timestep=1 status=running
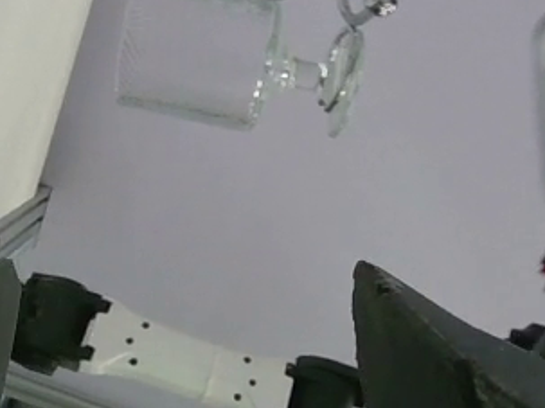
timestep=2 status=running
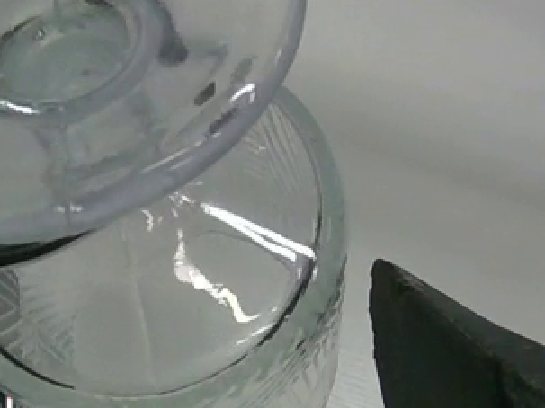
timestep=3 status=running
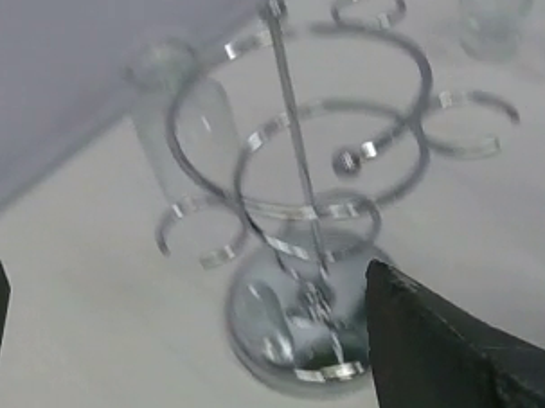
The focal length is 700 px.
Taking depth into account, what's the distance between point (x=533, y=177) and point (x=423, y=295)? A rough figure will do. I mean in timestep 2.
Best guess: 295 millimetres.
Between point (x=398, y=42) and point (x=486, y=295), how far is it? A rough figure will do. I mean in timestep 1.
Estimated: 358 millimetres.
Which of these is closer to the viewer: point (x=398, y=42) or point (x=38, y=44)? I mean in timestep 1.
point (x=38, y=44)
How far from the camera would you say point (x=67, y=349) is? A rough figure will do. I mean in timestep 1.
Point (x=67, y=349) sits about 623 millimetres away.
